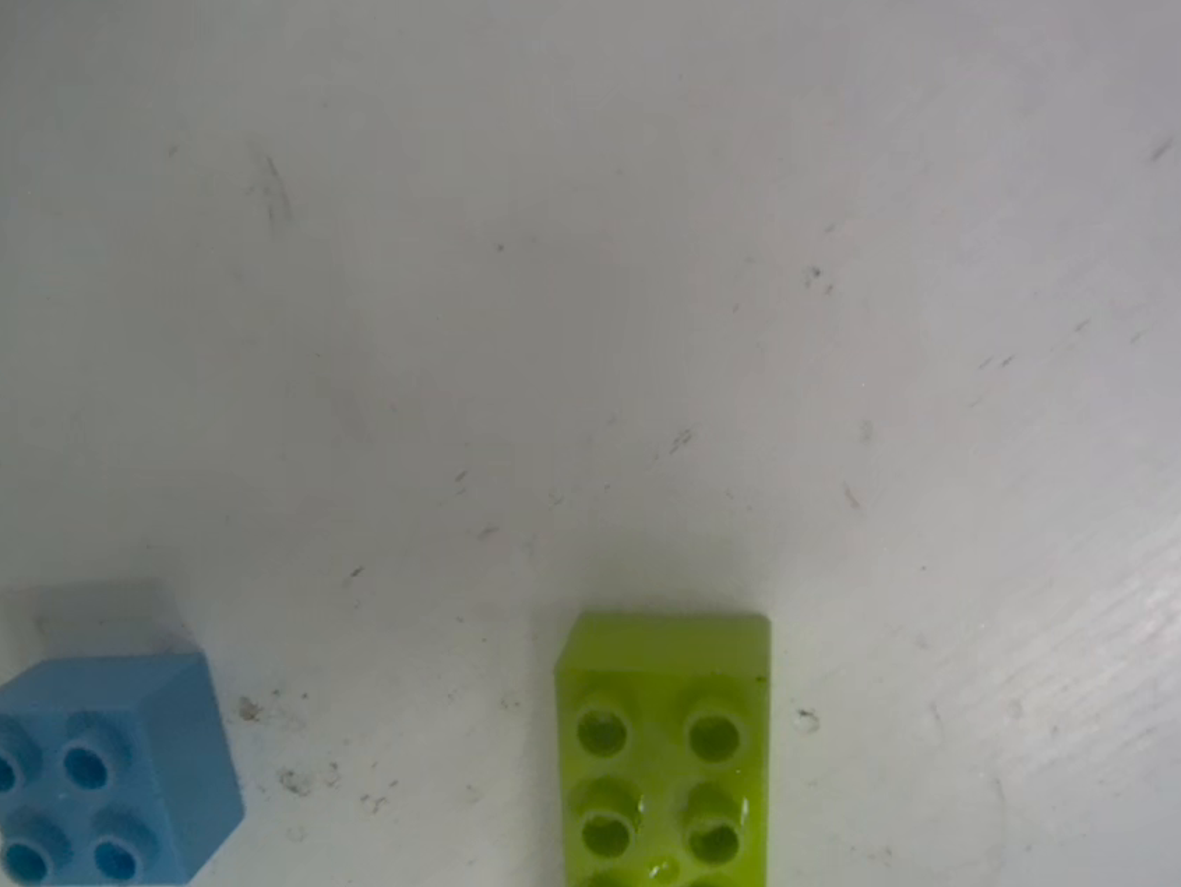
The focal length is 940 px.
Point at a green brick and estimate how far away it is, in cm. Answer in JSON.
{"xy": [665, 685], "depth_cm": 13.4}
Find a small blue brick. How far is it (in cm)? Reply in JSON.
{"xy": [97, 766], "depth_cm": 15.0}
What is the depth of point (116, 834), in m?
0.15
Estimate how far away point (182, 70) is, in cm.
13.4
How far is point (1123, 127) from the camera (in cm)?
12.3
